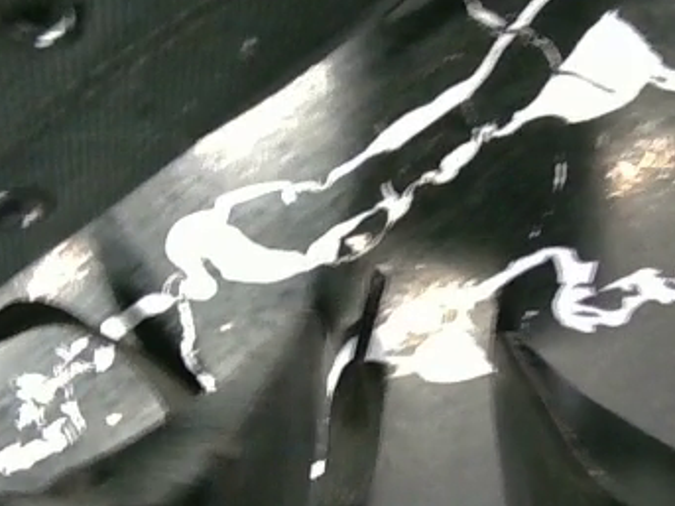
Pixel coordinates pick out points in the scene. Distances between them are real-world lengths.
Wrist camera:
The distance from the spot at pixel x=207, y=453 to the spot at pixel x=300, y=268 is 0.06 m.
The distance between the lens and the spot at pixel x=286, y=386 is 0.11 m.
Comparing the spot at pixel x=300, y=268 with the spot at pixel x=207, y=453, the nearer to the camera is the spot at pixel x=207, y=453.
